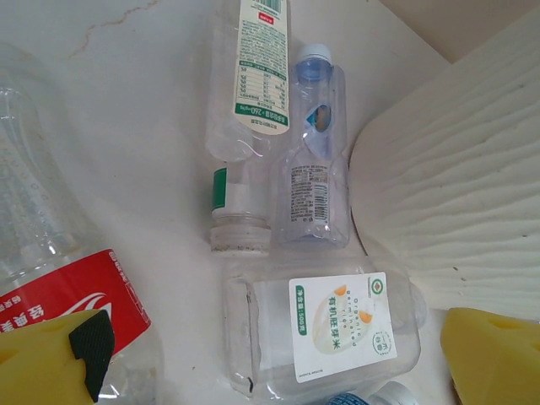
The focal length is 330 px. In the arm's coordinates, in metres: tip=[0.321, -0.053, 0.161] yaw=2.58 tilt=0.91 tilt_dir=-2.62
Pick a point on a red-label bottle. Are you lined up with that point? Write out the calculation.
Red-label bottle: at (76, 295)
Going straight down, the gripper lands at: (162, 319)
Error right in the image ≈ -0.050 m
Error up in the image ≈ 0.011 m
Image right, in the arm's axes = (cos(yaw), sin(yaw)) = (cos(2.58), sin(2.58)) = (-0.846, 0.533)
Image up, in the arm's axes = (-sin(yaw), cos(yaw)) = (-0.533, -0.846)
Move = error right * image right + error up * image up = -0.050 * (-0.846, 0.533) + 0.011 * (-0.533, -0.846) = (0.036, -0.036) m
New position = tip + move = (0.321, -0.053) + (0.036, -0.036) = (0.357, -0.089) m
Length of the move = sqrt(0.036^2 + (-0.036)^2) = 0.051 m
Lined up (within 0.02 m)? 0.051 >= 0.02, so no
